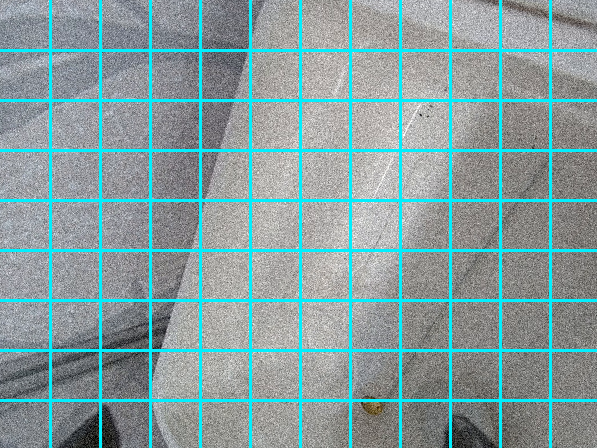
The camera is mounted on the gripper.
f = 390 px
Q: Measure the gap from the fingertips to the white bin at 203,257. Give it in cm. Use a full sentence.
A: The gap between the jaw tips and the white bin at 203,257 is about 18.4 cm.
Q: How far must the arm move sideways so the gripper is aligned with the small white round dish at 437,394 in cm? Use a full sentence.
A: Measured left/right from the fingertips, the small white round dish at 437,394 sits 13.2 cm right.
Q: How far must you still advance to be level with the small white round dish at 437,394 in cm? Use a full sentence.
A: Along where the gripper points, the separation between its tips and the small white round dish at 437,394 is 15.7 cm.
